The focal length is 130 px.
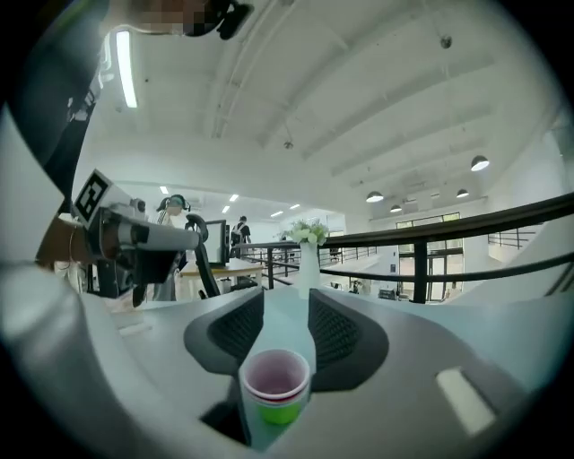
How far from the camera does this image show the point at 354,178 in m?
5.196

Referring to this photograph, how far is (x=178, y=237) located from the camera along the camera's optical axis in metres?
0.138

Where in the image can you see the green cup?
[279,411]

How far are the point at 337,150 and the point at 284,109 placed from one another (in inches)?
85.55

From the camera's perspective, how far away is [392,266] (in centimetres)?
596.6

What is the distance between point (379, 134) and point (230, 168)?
4086 mm

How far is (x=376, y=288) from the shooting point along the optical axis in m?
5.970

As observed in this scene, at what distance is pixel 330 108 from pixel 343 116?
1.338ft

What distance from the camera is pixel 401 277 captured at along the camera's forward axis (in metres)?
0.534

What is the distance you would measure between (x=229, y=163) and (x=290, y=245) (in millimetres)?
2833

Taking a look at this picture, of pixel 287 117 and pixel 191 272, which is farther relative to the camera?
pixel 287 117

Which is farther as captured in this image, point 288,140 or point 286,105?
point 288,140

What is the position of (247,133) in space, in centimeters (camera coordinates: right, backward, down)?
(-97.5, -296.7, -237.0)

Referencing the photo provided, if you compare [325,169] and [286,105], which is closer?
[286,105]

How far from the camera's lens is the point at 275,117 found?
8.498ft

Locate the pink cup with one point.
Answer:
(273, 369)

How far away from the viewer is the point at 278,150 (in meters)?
3.710

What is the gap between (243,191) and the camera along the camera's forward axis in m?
3.216

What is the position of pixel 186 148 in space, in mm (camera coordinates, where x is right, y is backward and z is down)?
(-2239, -2400, -1769)
